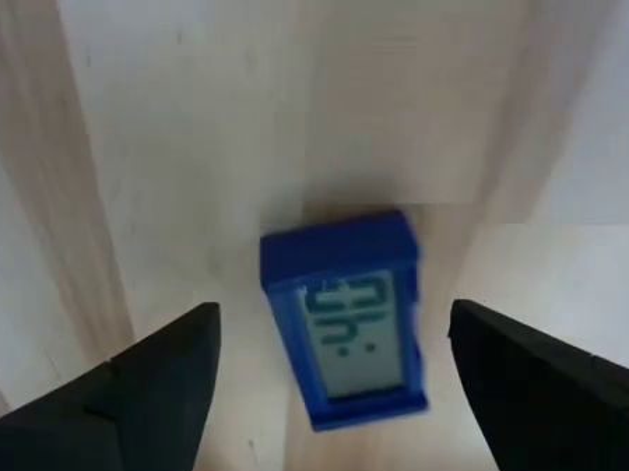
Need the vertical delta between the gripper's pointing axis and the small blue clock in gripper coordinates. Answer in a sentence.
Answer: To bring the jaws onto the small blue clock vertically in the wrist view, the gripper should travel 5 mm down.
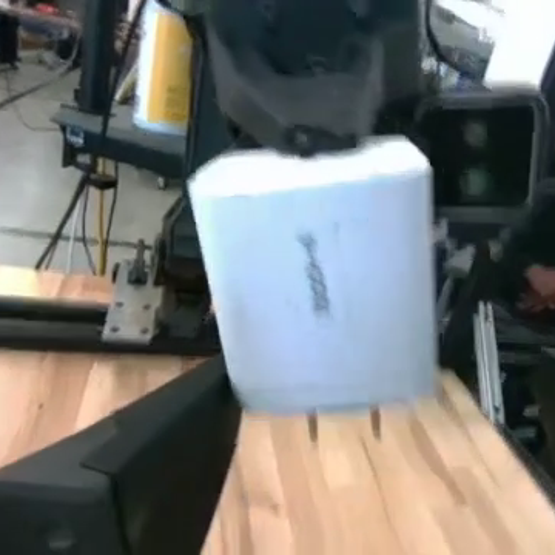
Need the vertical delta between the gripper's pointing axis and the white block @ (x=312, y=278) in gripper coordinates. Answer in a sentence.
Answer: To bring the jaws onto the white block @ (x=312, y=278) vertically in the wrist view, the gripper should travel 27 mm up.
